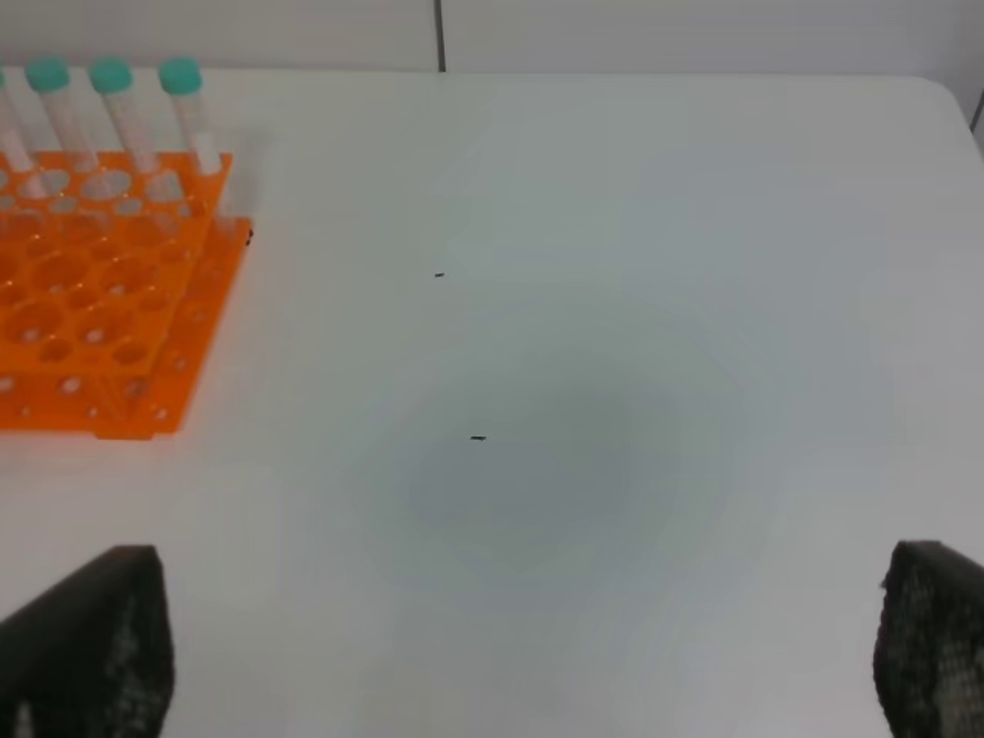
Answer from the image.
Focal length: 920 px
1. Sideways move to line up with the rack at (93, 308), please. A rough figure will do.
Left: 20 centimetres.
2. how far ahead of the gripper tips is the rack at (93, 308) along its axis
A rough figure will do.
35 centimetres.
